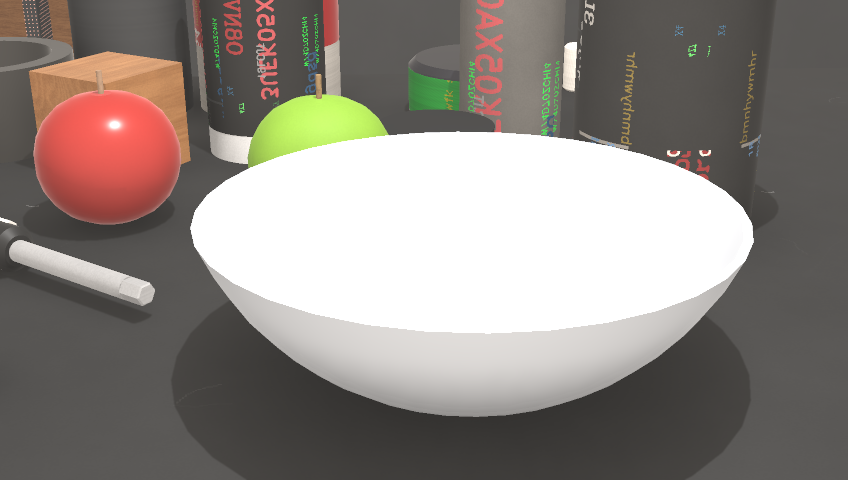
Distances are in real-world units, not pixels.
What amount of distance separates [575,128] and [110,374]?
0.23m

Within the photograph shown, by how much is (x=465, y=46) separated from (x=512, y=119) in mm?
44

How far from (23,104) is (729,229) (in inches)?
15.13

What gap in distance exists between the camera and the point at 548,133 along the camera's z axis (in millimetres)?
552

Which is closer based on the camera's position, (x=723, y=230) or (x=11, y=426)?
(x=11, y=426)

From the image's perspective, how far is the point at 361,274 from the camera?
1.330 feet

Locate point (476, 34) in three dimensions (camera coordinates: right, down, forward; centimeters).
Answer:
(2.6, -10.2, 53.4)

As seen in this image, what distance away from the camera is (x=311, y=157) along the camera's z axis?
16.17 inches

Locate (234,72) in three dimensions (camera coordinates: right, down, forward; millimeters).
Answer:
(-96, -85, 549)

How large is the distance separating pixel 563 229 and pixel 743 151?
0.09 m

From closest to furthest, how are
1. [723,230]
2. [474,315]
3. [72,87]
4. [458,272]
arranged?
[723,230], [474,315], [458,272], [72,87]

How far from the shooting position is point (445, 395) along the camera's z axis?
0.968 ft

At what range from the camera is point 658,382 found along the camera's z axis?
352 millimetres

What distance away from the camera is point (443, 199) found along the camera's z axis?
1.405 feet

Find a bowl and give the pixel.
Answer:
(471, 264)

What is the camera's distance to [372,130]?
0.45 metres

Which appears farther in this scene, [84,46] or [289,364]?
[84,46]

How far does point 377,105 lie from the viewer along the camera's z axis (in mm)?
676
